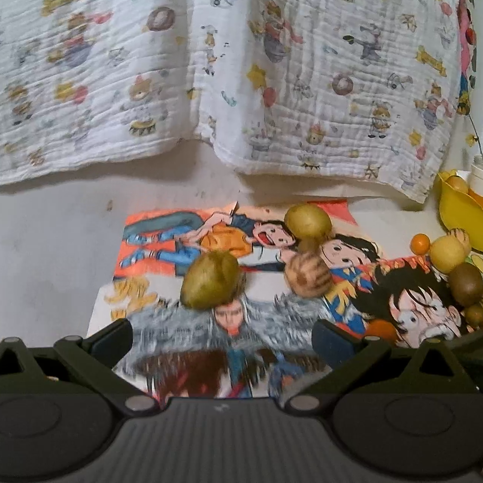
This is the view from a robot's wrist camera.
Question: Looking at the green-yellow oval fruit at pixel 212,280, how wide is it?
A: 0.088 m B: 0.036 m C: 0.056 m
Answer: C

Question: Please compute the straight-line distance between the green-yellow oval fruit at pixel 212,280 and the round yellow-green fruit at pixel 447,253.
A: 0.186 m B: 0.336 m
Answer: B

Question: Calculate the distance from the cartoon poster at pixel 161,242 to the yellow bowl at pixel 460,207.
A: 0.508 m B: 0.246 m
Answer: A

Question: Is it the round yellow-green fruit at pixel 447,253 or the yellow bowl that's closer to the camera?
A: the round yellow-green fruit B: the yellow bowl
Answer: A

